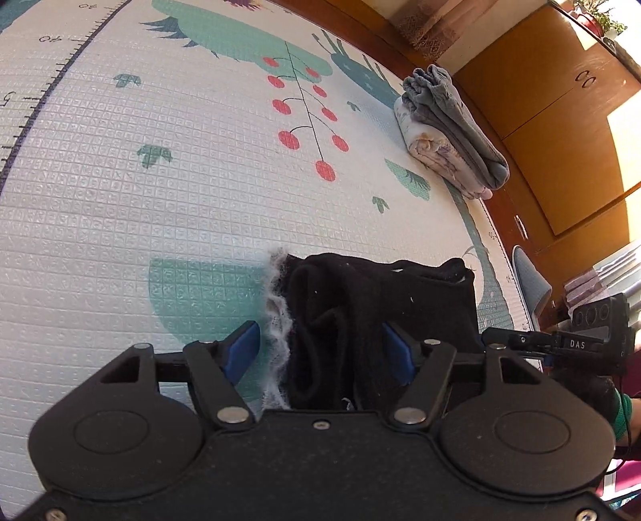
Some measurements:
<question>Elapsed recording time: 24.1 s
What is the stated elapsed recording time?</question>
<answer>24.1 s</answer>
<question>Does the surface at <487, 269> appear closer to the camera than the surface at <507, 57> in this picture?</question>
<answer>Yes</answer>
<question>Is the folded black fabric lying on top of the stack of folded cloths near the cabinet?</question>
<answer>No</answer>
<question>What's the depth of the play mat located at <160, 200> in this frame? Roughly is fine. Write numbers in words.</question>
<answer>Sixteen centimetres</answer>
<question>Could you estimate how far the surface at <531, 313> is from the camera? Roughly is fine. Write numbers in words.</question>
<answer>Fifty-five centimetres</answer>
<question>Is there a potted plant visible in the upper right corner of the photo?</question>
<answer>Yes, a potted plant is visible in the upper right corner.</answer>
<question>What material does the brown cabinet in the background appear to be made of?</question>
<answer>Wood</answer>
